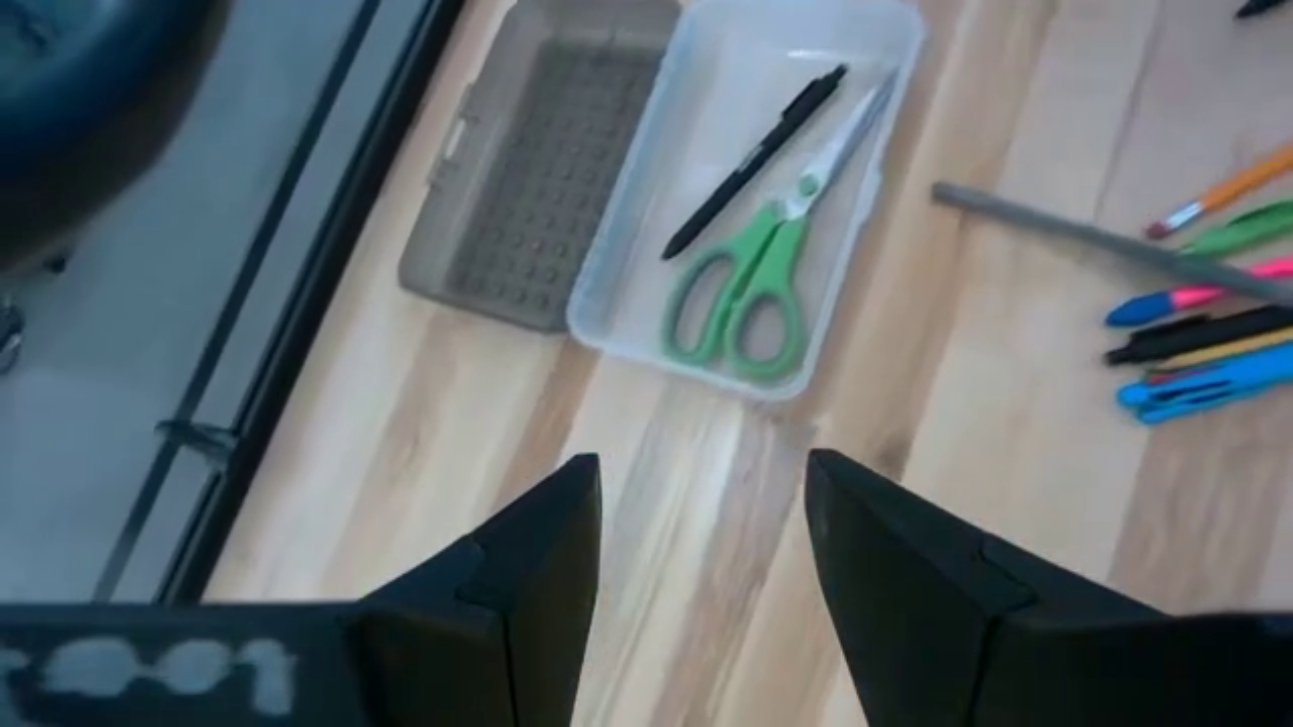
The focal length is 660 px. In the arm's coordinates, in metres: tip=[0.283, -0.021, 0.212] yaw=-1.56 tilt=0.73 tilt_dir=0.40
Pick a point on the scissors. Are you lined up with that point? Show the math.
Scissors: at (746, 293)
Going straight down, the gripper lands at: (826, 547)
Offset right in the picture ≈ -0.029 m
Offset up in the picture ≈ 0.128 m
Picture right, in the arm's axes = (cos(yaw), sin(yaw)) = (cos(-1.56), sin(-1.56)) = (0.011, -1.000)
Picture up, in the arm's axes = (-sin(yaw), cos(yaw)) = (1.000, 0.011)
Move = offset right × picture right + offset up × picture up = -0.029 × (0.011, -1.000) + 0.128 × (1.000, 0.011) = (0.128, 0.030) m
Target = tip + move = (0.283, -0.021) + (0.128, 0.030) = (0.411, 0.009) m
Length of the move = √(0.128² + 0.030²) = 0.131 m
Lined up (within 0.02 m)? 0.131 ≥ 0.02, so no
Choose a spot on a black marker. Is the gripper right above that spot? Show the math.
Black marker: at (750, 160)
Going straight down, the gripper lands at: (826, 547)
Offset right in the picture ≈ -0.021 m
Offset up in the picture ≈ 0.206 m
Picture right, in the arm's axes = (cos(yaw), sin(yaw)) = (cos(-1.56), sin(-1.56)) = (0.011, -1.000)
Picture up, in the arm's axes = (-sin(yaw), cos(yaw)) = (1.000, 0.011)
Move = offset right × picture right + offset up × picture up = -0.021 × (0.011, -1.000) + 0.206 × (1.000, 0.011) = (0.206, 0.023) m
Target = tip + move = (0.283, -0.021) + (0.206, 0.023) = (0.489, 0.002) m
Length of the move = √(0.206² + 0.023²) = 0.207 m
Lined up (within 0.02 m)? 0.207 ≥ 0.02, so no
